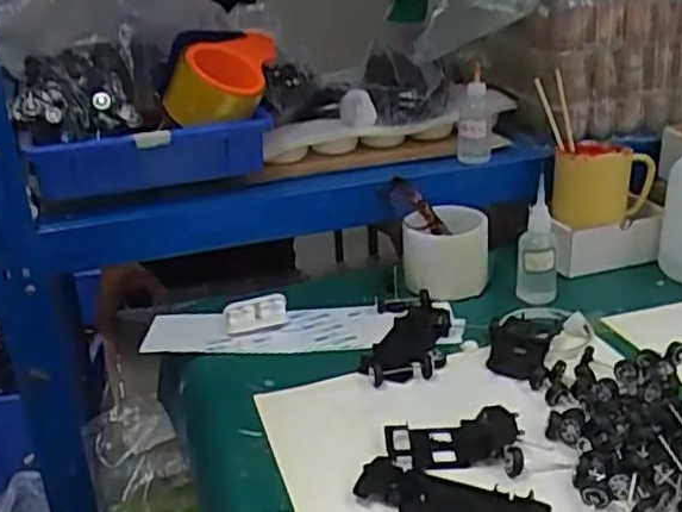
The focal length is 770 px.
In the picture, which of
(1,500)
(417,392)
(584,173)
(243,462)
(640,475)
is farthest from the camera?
(1,500)

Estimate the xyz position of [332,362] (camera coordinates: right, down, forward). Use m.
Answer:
(-0.007, 0.095, 0.683)

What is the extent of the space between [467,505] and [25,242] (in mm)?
518

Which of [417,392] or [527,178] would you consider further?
[527,178]

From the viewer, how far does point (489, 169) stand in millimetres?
853

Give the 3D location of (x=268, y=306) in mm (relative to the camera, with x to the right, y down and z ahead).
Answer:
(-72, 50, 756)

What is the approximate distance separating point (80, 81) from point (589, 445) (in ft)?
2.116

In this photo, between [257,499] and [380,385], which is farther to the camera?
[380,385]

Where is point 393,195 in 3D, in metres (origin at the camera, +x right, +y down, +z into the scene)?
(0.055, -0.063, 0.798)

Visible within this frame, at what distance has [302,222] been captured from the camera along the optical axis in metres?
0.811

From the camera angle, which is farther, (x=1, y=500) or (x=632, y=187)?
(x=1, y=500)

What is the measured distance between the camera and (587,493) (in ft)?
1.656

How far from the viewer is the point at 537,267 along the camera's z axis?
2.429 feet

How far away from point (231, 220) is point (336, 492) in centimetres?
35.0

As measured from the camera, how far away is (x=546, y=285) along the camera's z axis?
2.461 feet

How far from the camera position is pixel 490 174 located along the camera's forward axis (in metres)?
0.855

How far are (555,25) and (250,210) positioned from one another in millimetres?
383

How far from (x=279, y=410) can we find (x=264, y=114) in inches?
12.65

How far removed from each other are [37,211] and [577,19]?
604 mm

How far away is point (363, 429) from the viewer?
58.1 centimetres

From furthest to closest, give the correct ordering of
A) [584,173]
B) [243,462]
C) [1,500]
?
[1,500], [584,173], [243,462]

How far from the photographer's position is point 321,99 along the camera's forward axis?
0.944m

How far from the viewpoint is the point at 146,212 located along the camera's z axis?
2.487 ft
